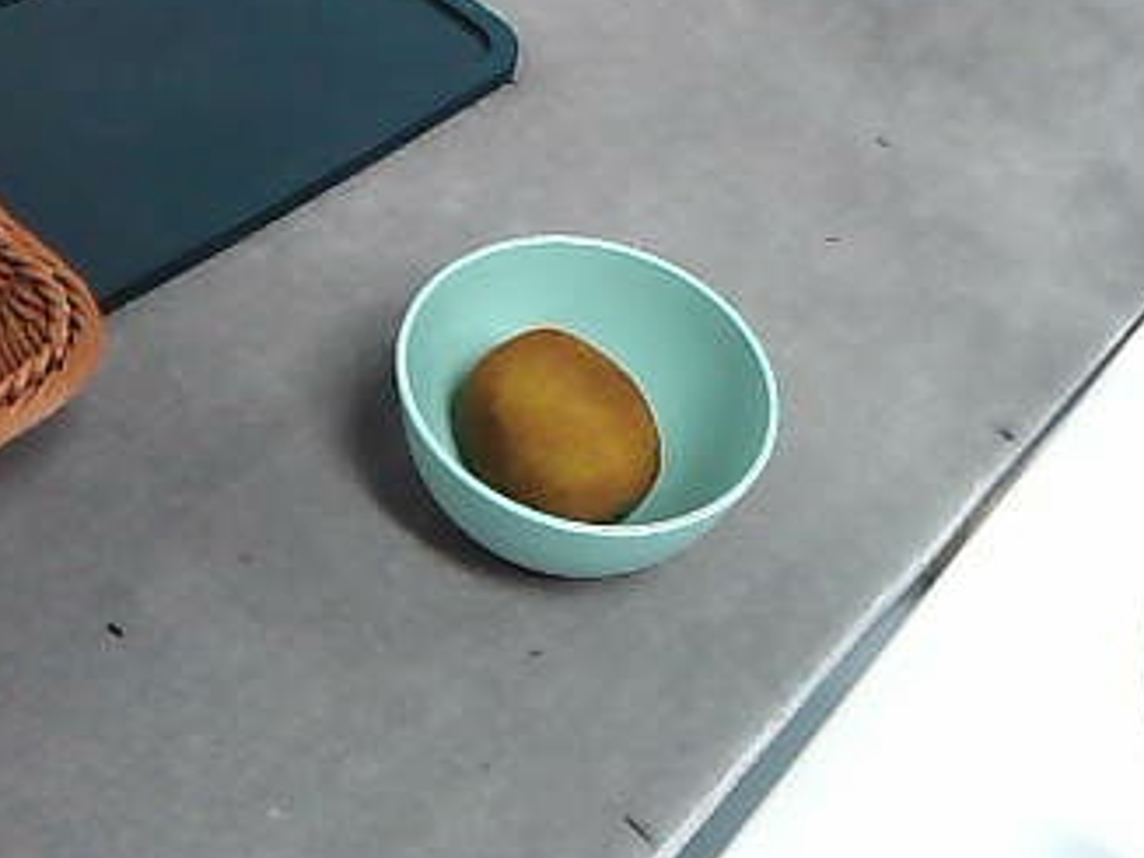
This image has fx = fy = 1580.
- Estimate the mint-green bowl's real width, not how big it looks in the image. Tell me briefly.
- Somewhere near 4.7 in.
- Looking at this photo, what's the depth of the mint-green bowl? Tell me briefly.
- Maybe 21.2 in.
